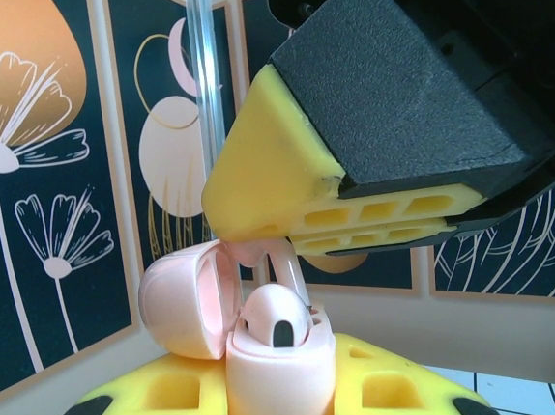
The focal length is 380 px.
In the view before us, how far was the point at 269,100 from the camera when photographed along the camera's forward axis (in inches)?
3.22

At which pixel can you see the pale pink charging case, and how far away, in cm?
(278,377), 6.0 cm

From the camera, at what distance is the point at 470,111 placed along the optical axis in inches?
2.89

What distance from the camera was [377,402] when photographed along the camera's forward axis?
0.230 feet

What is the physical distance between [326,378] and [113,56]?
718mm

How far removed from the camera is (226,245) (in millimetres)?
93

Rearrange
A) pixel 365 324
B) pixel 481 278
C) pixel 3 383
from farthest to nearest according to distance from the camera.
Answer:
pixel 365 324 > pixel 481 278 > pixel 3 383

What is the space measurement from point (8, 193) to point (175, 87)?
1.307 ft

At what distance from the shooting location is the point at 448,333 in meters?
0.70

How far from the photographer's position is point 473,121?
7.3cm

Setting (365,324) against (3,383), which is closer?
(3,383)

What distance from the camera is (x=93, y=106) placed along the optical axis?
24.19 inches

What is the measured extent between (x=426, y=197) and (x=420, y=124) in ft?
0.06

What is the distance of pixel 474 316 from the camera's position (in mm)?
677

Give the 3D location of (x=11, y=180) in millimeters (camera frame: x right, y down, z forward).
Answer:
(-350, -35, 498)

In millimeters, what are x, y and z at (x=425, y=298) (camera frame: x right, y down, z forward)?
(279, 172, 712)

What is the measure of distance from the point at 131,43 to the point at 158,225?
33.4cm

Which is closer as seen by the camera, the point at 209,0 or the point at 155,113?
the point at 155,113
